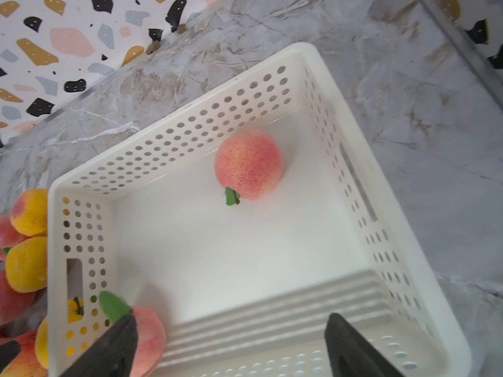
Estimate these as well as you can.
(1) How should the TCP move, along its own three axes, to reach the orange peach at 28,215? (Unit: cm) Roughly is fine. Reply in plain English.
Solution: The TCP reaches the orange peach at 28,215 after a tool-frame translation of 30 cm to the left, 8 cm down and 22 cm forward.
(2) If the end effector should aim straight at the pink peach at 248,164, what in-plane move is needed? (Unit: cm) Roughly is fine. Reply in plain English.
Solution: Slide 1 cm to the right and 2 cm up.
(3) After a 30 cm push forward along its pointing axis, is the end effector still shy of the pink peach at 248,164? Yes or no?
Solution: no
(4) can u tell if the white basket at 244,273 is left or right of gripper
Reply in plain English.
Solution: Easy: right.
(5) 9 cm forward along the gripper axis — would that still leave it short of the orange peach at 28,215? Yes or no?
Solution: yes
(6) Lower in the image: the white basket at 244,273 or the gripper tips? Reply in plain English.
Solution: In the image, the gripper tips appear lower than the white basket at 244,273.
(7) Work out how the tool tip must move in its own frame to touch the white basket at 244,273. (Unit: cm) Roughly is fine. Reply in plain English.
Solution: Using the gripper's own axes, the move from the fingertips to the white basket at 244,273 is 1 cm to the right, 10 cm down and 13 cm forward.
